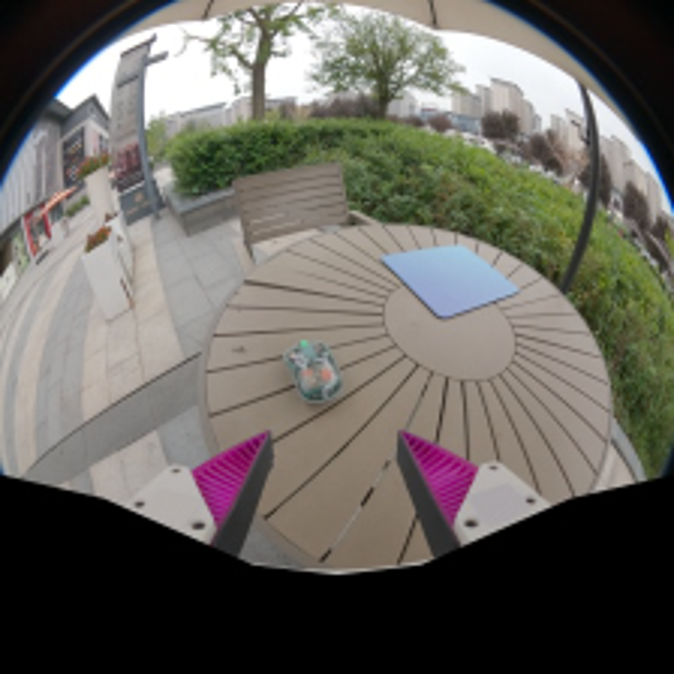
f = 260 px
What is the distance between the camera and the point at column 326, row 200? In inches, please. It's 40.9 in away.
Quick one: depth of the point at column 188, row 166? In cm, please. Roughly 223.6 cm.
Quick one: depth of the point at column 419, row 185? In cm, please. Estimated at 191.1 cm.
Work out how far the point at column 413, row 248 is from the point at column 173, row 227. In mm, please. It's about 3563 mm.
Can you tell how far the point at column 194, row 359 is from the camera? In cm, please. Somewhere near 133.0 cm.
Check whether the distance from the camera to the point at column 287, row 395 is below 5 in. No
